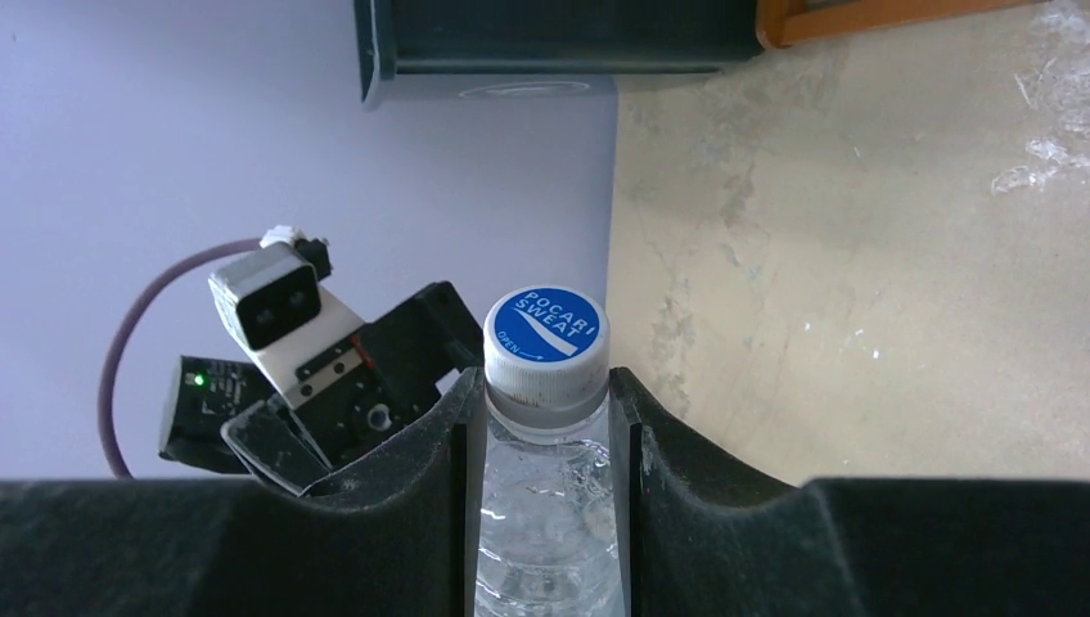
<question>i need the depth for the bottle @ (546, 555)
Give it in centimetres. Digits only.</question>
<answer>14.3</answer>
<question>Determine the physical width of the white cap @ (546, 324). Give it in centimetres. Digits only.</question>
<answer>2.8</answer>
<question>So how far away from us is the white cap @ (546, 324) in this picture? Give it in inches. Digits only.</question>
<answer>5.0</answer>
